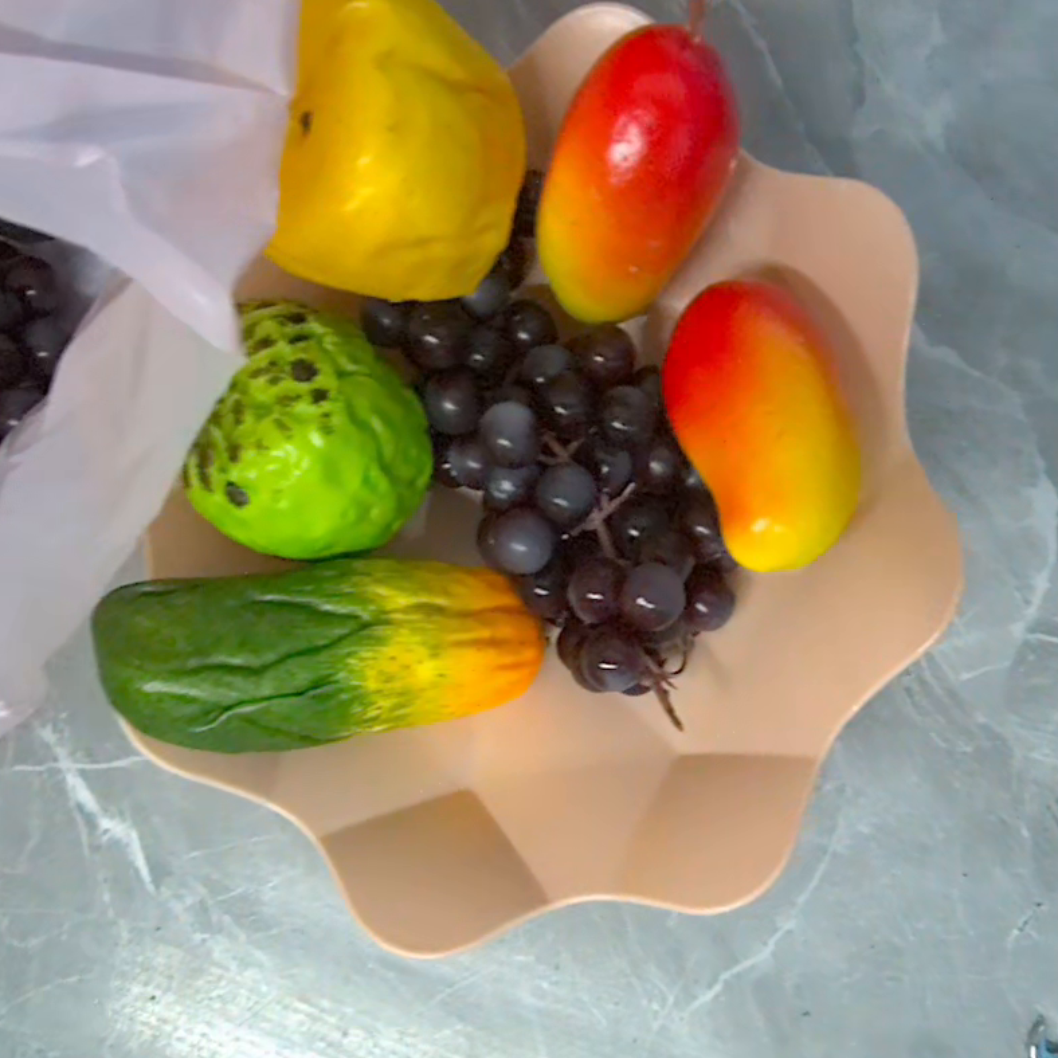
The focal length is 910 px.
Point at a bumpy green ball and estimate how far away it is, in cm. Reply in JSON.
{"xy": [306, 434], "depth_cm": 23.6}
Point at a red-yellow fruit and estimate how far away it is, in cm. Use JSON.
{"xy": [635, 168], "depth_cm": 23.4}
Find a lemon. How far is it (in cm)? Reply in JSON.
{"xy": [390, 134], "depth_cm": 20.4}
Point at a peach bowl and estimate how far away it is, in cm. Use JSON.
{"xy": [635, 846], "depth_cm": 27.4}
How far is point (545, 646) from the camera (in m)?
0.297
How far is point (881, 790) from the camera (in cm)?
31.7
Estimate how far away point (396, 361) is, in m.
0.284
